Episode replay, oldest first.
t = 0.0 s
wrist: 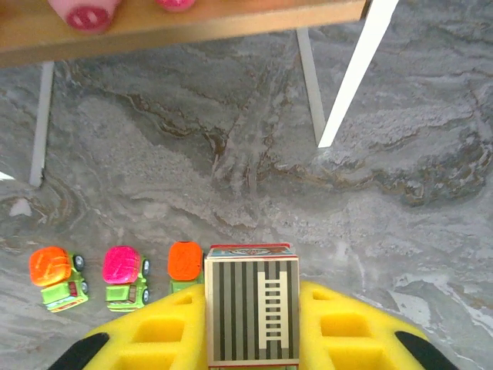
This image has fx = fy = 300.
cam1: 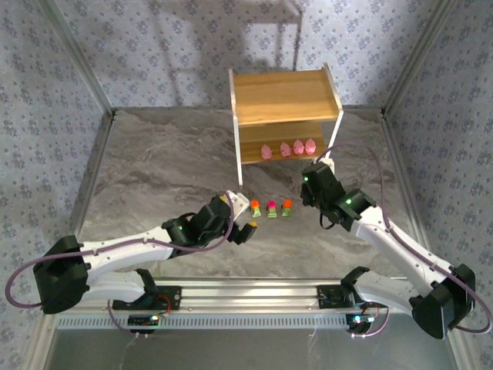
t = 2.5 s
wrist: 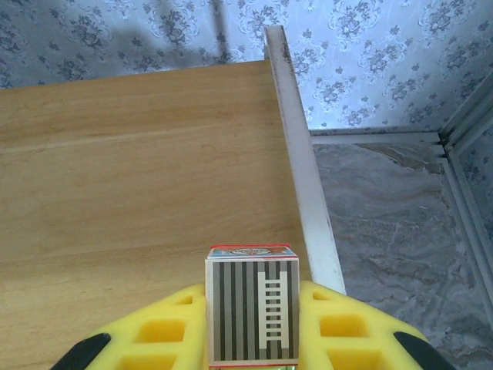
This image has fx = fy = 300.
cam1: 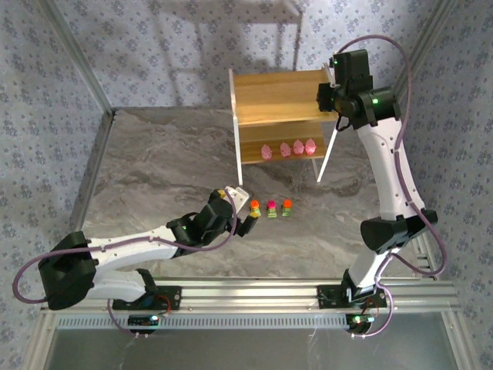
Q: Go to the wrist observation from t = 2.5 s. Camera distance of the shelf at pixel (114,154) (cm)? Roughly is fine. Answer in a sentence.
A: The shelf at pixel (114,154) sits 18 cm from the camera.
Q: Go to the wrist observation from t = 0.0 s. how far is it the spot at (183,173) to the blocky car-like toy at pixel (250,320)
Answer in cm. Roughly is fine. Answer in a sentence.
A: A string stretched from the spot at (183,173) to the blocky car-like toy at pixel (250,320) would measure 23 cm.
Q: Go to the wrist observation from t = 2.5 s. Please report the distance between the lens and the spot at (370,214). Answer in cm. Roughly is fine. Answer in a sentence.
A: The estimated depth of the spot at (370,214) from the camera is 50 cm.
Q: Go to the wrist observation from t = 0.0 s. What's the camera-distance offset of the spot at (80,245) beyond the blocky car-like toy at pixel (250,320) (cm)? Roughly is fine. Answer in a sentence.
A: Seen from the camera, the spot at (80,245) lies further off than the blocky car-like toy at pixel (250,320) by about 20 cm.
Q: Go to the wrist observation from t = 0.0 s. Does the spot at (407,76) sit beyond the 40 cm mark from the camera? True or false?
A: false
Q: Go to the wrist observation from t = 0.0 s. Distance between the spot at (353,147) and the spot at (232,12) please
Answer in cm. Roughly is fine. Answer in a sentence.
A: A string stretched from the spot at (353,147) to the spot at (232,12) would measure 19 cm.
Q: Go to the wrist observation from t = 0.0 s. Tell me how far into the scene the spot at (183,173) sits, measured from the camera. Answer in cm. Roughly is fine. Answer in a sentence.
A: Seen from the camera, the spot at (183,173) lies at a depth of 29 cm.
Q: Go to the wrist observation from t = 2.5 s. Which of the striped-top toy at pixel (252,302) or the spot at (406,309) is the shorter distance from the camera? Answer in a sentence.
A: Comparing the striped-top toy at pixel (252,302) with the spot at (406,309), the nearer to the camera is the striped-top toy at pixel (252,302).
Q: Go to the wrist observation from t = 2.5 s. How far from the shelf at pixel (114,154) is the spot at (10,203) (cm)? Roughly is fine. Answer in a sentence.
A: The distance separating the spot at (10,203) and the shelf at pixel (114,154) is roughly 6 cm.
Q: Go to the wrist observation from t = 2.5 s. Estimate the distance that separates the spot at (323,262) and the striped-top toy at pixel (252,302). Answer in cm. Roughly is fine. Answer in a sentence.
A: Going straight from the spot at (323,262) to the striped-top toy at pixel (252,302) covers 5 cm.
